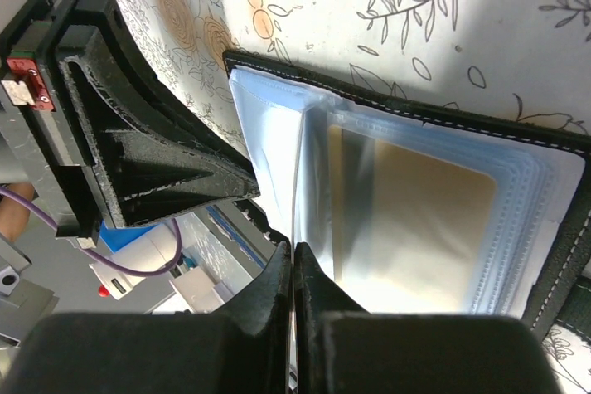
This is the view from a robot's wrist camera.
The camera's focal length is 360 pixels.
Hey, is the card holder at (559, 173) within 5 centimetres of your fingertips right now? (Y/N)
N.
